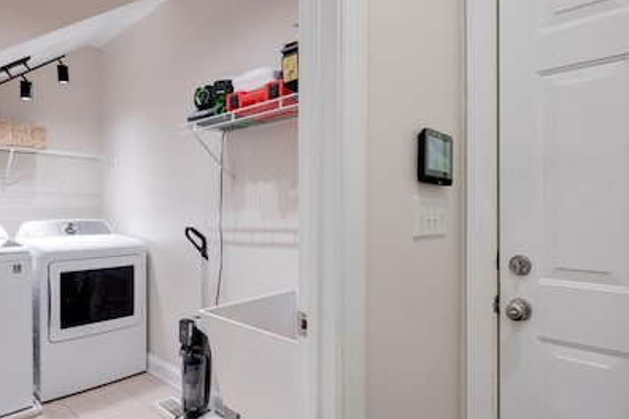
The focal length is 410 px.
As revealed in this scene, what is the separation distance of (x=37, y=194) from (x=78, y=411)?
193cm

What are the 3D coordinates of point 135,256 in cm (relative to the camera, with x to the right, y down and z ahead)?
(-137, 36, 302)

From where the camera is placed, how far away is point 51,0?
7.34ft

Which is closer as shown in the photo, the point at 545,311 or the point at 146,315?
the point at 545,311

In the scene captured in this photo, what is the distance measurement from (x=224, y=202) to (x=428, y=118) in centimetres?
155

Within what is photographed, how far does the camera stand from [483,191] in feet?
4.62

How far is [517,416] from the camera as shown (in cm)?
137

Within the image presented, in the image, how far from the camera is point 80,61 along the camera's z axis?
366 centimetres

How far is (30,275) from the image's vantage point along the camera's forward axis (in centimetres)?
254

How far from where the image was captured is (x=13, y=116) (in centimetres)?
328

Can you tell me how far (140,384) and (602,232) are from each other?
9.60ft

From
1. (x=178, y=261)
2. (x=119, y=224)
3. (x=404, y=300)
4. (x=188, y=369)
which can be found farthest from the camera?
(x=119, y=224)

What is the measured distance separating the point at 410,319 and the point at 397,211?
33 cm

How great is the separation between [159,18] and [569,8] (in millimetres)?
2770

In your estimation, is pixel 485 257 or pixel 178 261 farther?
pixel 178 261

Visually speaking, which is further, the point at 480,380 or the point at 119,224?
the point at 119,224

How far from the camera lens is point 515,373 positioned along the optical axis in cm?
137

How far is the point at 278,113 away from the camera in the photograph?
1.96m

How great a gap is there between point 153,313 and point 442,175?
8.50ft

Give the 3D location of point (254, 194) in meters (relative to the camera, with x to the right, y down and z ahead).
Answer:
(-0.35, -0.09, 2.32)

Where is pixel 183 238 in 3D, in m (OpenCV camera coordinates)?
(-0.93, 0.21, 2.81)

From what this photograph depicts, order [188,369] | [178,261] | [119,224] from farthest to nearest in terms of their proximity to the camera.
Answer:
[119,224] → [178,261] → [188,369]

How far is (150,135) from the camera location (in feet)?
10.3
